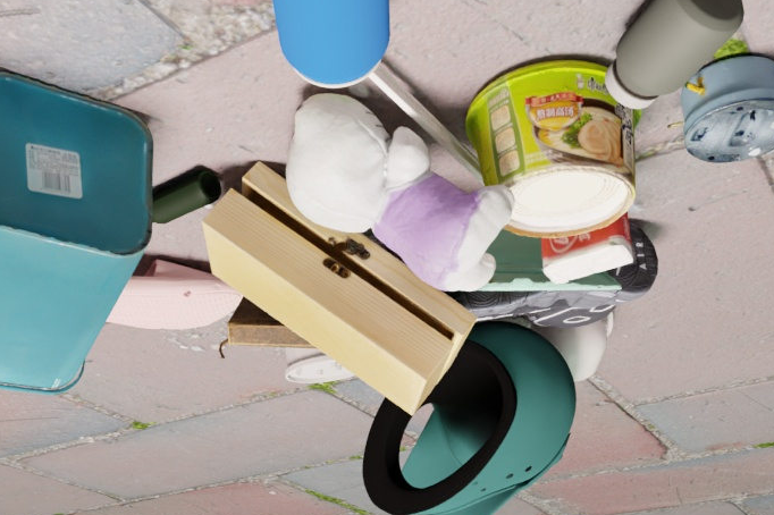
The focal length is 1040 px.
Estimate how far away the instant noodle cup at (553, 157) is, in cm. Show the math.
Opposite edges: (553, 57), (553, 237)
Actual size ≈ 15.0 cm
Size in the image = 237 − 57 = 180 px
Depth = focal length × actual size ÷ size in the image = 1040 × 15.0 ÷ 180 = 86.7 cm
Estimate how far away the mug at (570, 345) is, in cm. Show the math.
Opposite edges: (533, 328), (612, 328)
Actual size ≈ 9.4 cm
Size in the image = 612 − 533 = 79 px
Depth = focal length × actual size ÷ size in the image = 1040 × 9.4 ÷ 79 = 123.7 cm
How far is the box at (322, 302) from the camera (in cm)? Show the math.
Opposite edges: (216, 202), (448, 370)
Actual size ≈ 26.8 cm
Size in the image = √((448 − 216)² + (370 − 202)²) = 286 px
Depth = focal length × actual size ÷ size in the image = 1040 × 26.8 ÷ 286 = 97.5 cm
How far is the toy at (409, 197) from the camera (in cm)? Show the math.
Opposite edges: (288, 150), (495, 259)
Actual size ≈ 19.5 cm
Size in the image = √((495 − 288)² + (259 − 150)²) = 234 px
Depth = focal length × actual size ÷ size in the image = 1040 × 19.5 ÷ 234 = 86.7 cm
